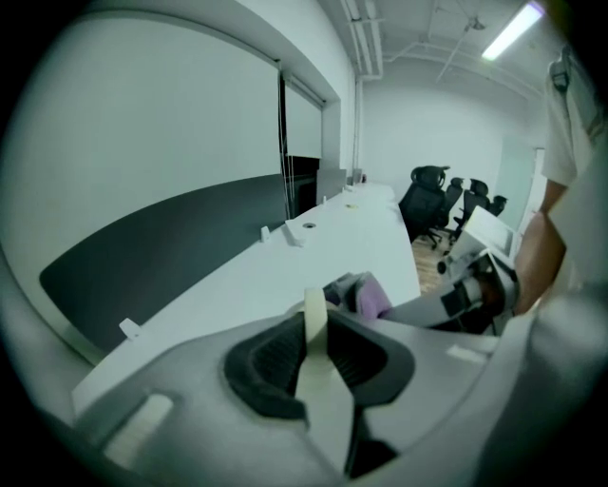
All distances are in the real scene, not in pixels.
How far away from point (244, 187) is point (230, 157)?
261 millimetres

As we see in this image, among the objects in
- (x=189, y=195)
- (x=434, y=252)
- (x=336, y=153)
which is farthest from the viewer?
(x=434, y=252)

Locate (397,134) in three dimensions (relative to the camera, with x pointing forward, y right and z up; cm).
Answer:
(193.6, 156.5, 191.2)

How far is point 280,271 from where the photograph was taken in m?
0.422

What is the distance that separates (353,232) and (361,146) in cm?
248.0

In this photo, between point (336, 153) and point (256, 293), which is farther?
point (336, 153)

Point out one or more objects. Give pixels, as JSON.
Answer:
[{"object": "lit ceiling strip light", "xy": [514, 29]}]

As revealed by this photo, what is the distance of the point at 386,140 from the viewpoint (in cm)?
207.1

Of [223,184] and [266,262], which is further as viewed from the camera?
[266,262]

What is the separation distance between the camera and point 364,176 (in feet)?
7.902

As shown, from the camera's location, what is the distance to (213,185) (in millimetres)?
338

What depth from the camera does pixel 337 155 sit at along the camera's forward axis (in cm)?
144.5

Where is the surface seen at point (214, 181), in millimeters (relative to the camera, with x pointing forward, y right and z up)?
(507, -396, 256)

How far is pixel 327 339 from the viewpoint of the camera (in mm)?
91

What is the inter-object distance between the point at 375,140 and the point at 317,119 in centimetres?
156.5

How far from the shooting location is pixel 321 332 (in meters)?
0.092

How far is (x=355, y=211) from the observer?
93.3 cm

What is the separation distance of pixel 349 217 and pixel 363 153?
228.9 cm
